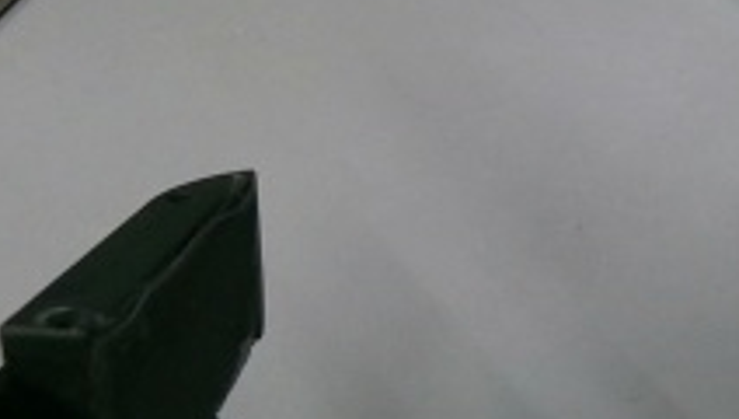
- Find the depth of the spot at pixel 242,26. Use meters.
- Approximately 0.200 meters
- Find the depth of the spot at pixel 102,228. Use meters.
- Approximately 0.169 meters
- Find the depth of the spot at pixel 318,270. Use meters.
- Approximately 0.152 meters
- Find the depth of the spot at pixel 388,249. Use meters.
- Approximately 0.152 meters
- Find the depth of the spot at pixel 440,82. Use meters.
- Approximately 0.177 meters
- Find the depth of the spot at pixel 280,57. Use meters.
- Approximately 0.191 meters
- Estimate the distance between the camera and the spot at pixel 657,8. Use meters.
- Approximately 0.179 meters
